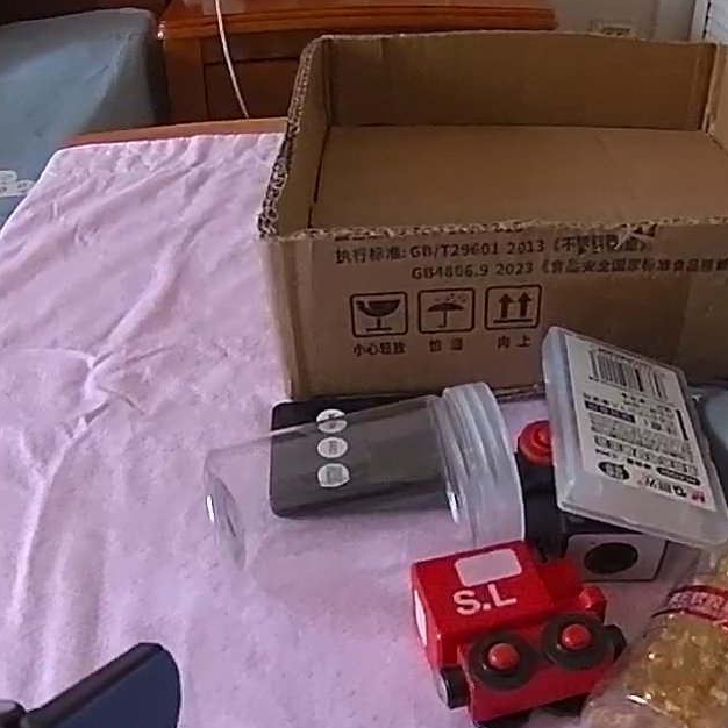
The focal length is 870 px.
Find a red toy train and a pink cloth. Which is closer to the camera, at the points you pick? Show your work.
Red toy train: pixel (515, 634), depth ≈ 23.4 cm
Pink cloth: pixel (23, 535), depth ≈ 28.5 cm
Comparison: 23.4 < 28.5
Closer: red toy train
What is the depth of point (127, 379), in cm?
34.4
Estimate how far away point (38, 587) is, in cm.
26.9
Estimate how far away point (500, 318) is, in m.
0.31
